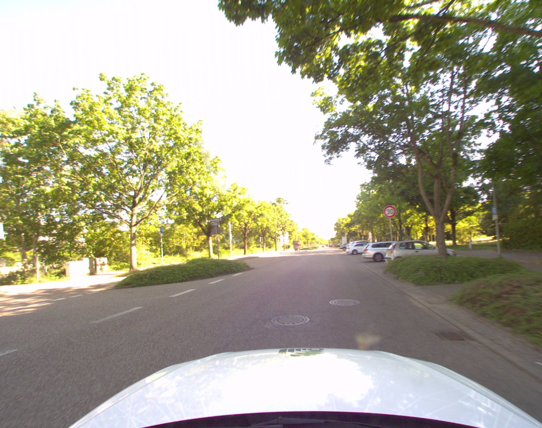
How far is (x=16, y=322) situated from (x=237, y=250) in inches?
1517

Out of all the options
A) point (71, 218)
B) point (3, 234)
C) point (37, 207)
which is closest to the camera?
point (3, 234)

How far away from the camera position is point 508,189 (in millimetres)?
17053

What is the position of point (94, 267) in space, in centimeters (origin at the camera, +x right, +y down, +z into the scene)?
(-1110, 344, 1845)

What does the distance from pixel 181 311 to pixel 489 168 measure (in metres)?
13.9

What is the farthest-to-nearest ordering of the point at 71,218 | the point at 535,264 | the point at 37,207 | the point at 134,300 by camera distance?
the point at 71,218 > the point at 37,207 > the point at 535,264 > the point at 134,300

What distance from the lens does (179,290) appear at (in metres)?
10.9

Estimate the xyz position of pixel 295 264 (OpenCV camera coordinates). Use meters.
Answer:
(1.94, 3.88, 20.90)

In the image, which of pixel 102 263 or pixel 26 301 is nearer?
pixel 26 301

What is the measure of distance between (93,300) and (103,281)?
6202mm

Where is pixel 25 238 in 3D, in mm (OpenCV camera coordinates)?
(-14210, 1509, 17554)

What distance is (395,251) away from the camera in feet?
48.2

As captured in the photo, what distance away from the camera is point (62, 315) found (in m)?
7.33

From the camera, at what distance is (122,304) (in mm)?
8505

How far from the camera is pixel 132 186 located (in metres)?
20.7

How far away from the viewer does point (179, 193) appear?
73.5 feet

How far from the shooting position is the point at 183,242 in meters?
34.6

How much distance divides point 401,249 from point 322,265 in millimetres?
5869

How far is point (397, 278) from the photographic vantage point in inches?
408

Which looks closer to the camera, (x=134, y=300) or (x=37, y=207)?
(x=134, y=300)

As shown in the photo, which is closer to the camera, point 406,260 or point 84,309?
point 84,309

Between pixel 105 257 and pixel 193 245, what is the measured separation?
14948 millimetres

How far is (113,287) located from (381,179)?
13834mm
